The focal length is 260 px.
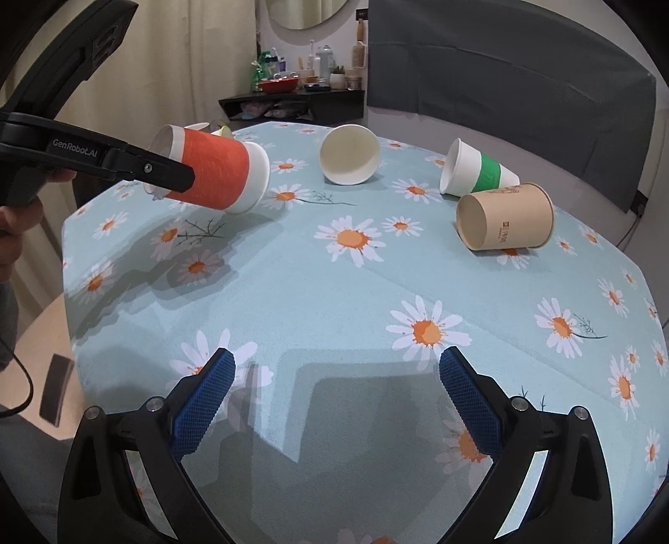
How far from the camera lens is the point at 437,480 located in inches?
3.48

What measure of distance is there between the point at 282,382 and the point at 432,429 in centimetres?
8.3

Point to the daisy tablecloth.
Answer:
[335, 293]

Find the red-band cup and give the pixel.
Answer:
(213, 174)

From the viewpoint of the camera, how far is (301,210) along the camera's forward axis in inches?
9.80

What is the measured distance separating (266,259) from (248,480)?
0.15 meters

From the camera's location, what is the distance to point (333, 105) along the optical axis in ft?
2.67

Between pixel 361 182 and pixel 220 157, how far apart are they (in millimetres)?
178

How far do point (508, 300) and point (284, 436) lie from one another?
0.18 metres

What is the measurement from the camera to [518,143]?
62.9cm

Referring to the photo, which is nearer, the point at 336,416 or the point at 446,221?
the point at 336,416

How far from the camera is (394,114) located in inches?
34.49

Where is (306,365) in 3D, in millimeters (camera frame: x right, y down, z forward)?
(-15, 48, 136)

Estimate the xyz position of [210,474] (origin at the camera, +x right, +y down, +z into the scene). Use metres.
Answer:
(-0.060, 0.096, 0.088)

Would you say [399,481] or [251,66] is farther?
[251,66]

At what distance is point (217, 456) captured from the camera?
96mm

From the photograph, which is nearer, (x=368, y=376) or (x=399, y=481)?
(x=399, y=481)

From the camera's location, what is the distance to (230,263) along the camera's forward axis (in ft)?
0.64

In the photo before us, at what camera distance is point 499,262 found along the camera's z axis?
0.20m
